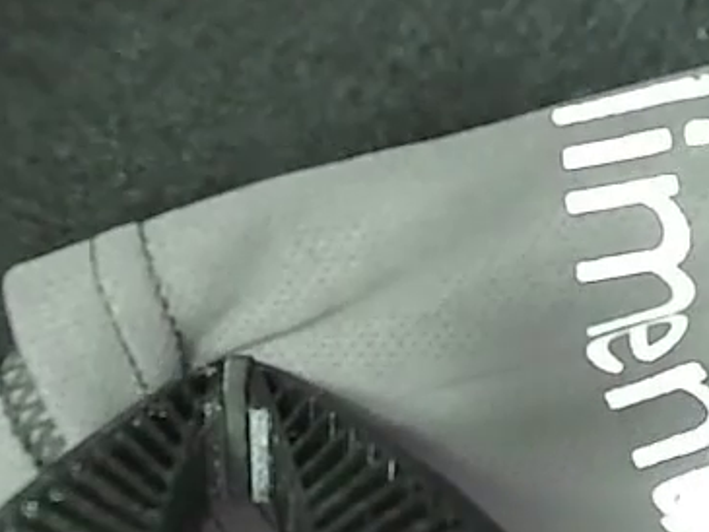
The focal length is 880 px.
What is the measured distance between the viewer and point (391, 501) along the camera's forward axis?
11.6 cm

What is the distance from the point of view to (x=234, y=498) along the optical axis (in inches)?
5.65

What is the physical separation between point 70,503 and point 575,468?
8.0 centimetres

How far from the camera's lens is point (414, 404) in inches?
5.62

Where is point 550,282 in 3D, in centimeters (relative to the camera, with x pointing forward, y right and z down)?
(14.1, 3.1, 0.3)

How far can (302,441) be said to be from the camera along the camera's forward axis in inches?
5.04

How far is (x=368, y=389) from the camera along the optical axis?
141 mm

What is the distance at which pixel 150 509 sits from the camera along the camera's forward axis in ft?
0.372

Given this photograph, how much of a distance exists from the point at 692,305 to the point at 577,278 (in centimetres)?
1.9

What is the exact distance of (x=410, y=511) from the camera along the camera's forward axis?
0.374 feet

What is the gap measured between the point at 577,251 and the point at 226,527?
0.236 feet

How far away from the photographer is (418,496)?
0.383ft

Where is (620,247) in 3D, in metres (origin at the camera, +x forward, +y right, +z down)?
(0.141, 0.042, -0.003)

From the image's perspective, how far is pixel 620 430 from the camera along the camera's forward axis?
0.146 metres

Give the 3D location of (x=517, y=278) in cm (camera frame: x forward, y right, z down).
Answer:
(14.1, 2.6, 0.2)

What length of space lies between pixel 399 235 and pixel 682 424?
0.184ft
